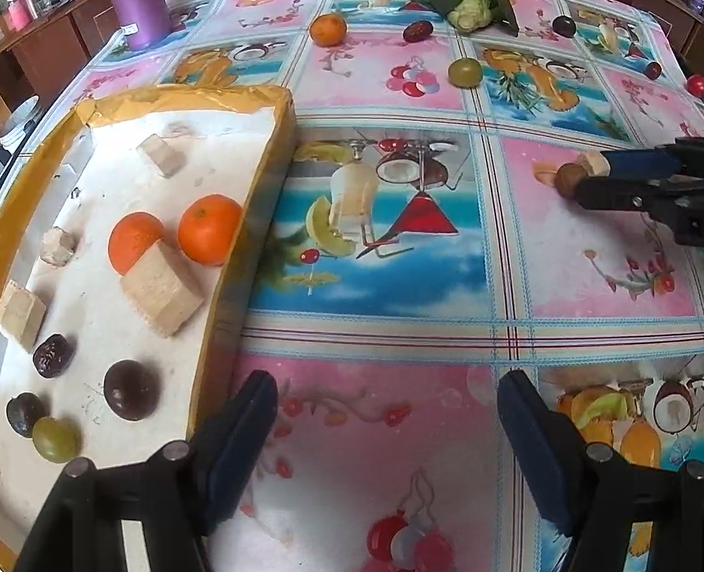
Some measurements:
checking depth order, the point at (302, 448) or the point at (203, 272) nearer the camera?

The point at (302, 448)

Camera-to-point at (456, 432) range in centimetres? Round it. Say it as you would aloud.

Fourteen centimetres

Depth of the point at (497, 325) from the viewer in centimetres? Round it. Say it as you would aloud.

Sixteen centimetres

